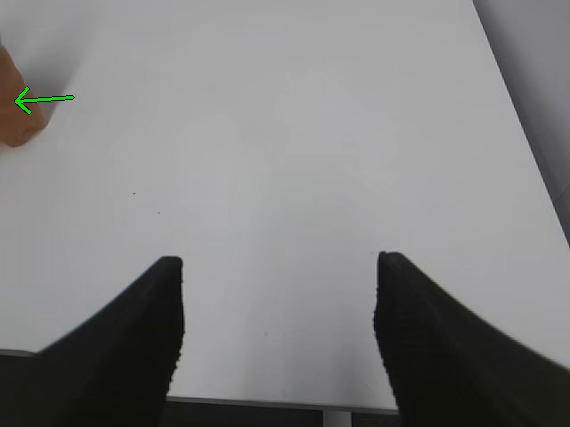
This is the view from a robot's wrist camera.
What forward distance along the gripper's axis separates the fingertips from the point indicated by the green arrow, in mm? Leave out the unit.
300
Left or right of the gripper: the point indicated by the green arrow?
left
